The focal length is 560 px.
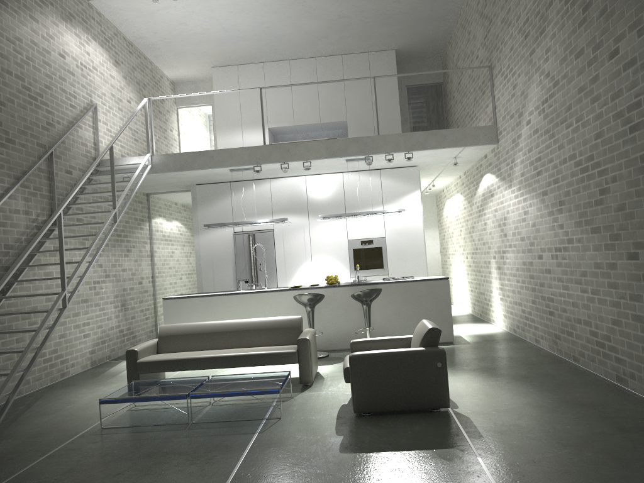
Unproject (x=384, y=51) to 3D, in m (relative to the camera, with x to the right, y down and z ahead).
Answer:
(1.41, -4.29, 12.57)

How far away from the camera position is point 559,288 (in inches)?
259

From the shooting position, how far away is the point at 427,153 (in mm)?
9203

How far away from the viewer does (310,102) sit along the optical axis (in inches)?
498

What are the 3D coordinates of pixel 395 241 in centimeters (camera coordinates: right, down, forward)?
(136, 1, 1032)

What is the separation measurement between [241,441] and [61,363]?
443 centimetres

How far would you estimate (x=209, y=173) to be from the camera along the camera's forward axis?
9.57m

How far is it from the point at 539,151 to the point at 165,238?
7.39m

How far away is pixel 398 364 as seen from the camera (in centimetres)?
478

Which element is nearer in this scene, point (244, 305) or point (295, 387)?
point (295, 387)

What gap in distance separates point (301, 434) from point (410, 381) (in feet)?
3.40

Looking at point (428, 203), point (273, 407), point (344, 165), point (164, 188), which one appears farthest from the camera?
point (428, 203)

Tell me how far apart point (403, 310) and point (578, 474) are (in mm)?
5131

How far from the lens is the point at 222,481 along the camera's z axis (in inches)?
141

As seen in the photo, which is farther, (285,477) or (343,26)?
(343,26)

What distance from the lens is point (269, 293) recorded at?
336 inches

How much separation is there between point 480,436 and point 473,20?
797 centimetres

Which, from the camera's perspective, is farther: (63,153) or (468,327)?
(468,327)

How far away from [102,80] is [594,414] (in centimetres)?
893

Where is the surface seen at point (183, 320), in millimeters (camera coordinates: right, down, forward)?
(-2129, 1217, 8602)

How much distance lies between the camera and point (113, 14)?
9879mm

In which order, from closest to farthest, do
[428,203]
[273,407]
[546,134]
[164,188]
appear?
[273,407] < [546,134] < [164,188] < [428,203]

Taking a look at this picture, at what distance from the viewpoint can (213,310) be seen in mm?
8579
